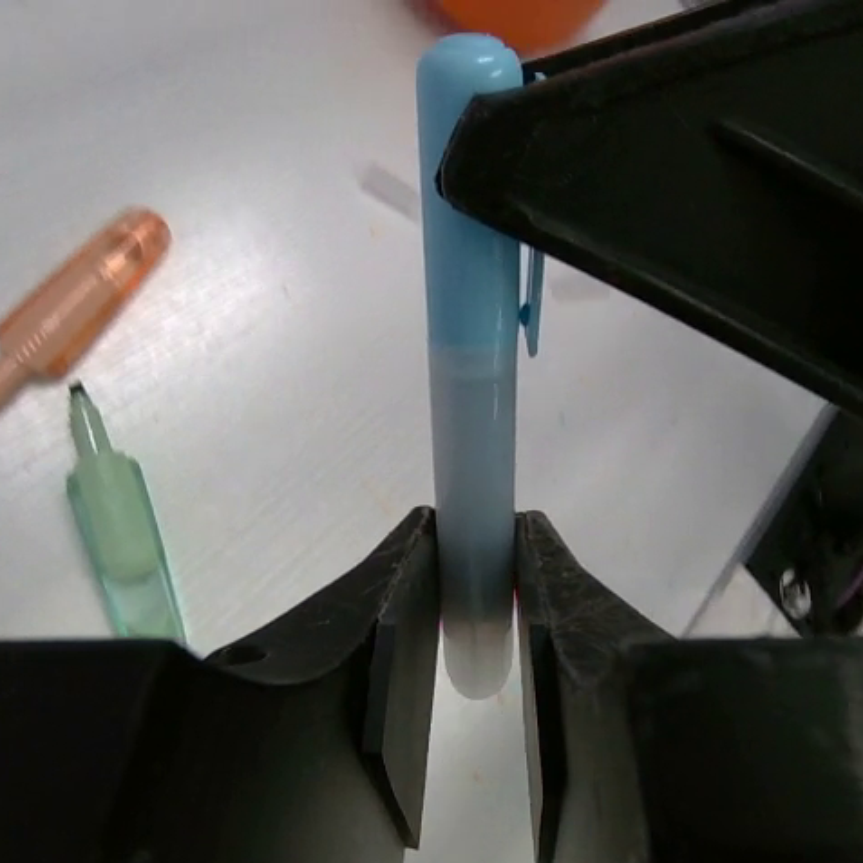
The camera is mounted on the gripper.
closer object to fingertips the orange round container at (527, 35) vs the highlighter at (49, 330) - the highlighter
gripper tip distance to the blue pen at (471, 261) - 6.5 centimetres
